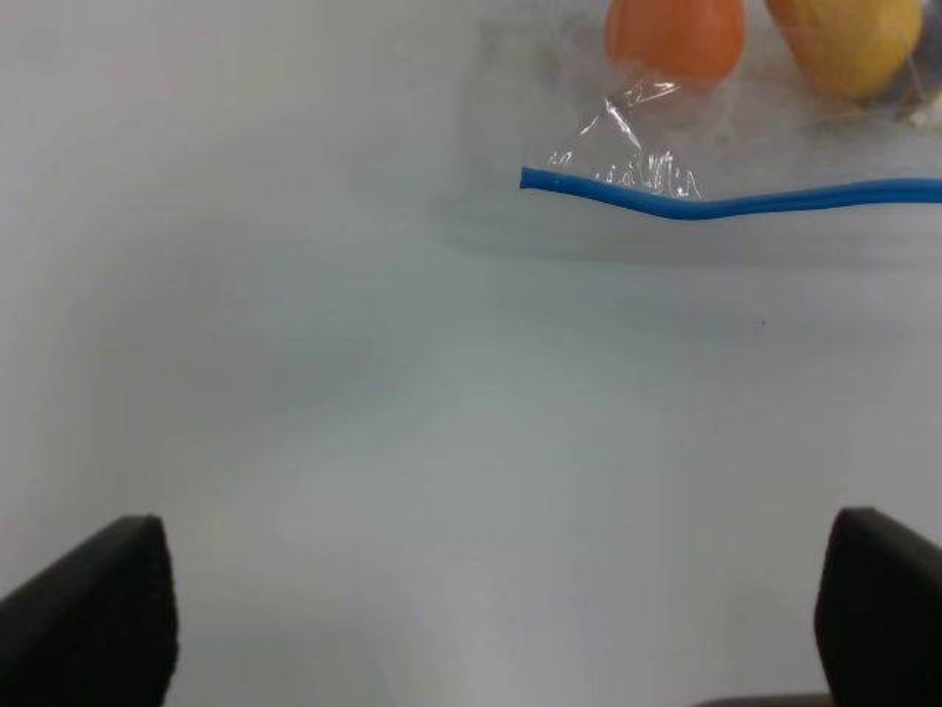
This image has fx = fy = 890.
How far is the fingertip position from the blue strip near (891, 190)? Approx. 44.3 centimeters.
